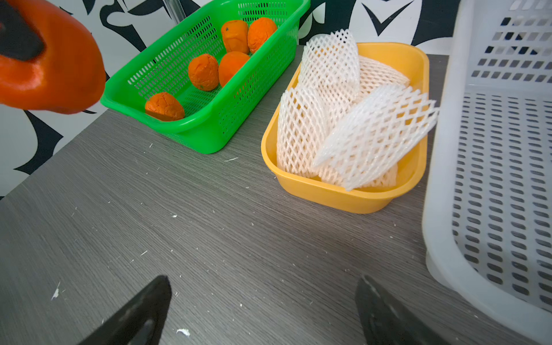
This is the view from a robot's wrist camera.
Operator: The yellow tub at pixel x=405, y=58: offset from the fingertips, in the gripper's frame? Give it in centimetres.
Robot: 19.5 centimeters to the right; 10.3 centimeters up; 25.0 centimeters forward
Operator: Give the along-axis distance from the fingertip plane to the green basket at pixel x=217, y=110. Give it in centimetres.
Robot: 20.6 centimeters
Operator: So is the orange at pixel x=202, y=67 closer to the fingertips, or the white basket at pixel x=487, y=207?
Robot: The white basket
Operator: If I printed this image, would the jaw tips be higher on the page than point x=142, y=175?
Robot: No
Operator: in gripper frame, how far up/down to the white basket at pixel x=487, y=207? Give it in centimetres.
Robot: 2.8 centimeters down
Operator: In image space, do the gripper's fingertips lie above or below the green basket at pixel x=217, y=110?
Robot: Below
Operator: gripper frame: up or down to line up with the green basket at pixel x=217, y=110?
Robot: Up
